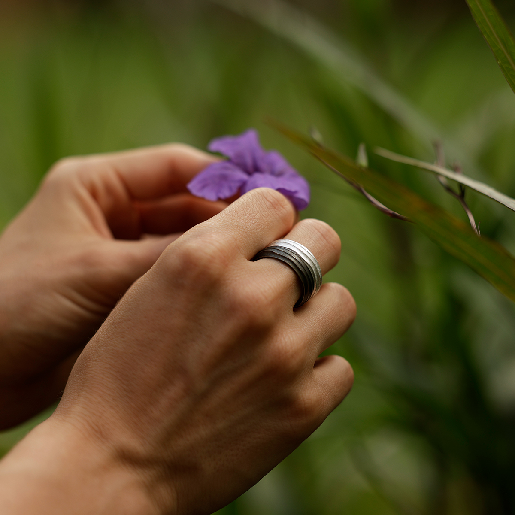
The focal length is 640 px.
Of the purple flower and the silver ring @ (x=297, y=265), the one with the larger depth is the purple flower.
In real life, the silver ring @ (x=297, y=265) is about 20 mm long.
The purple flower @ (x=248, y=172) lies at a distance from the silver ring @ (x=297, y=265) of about 56 mm.
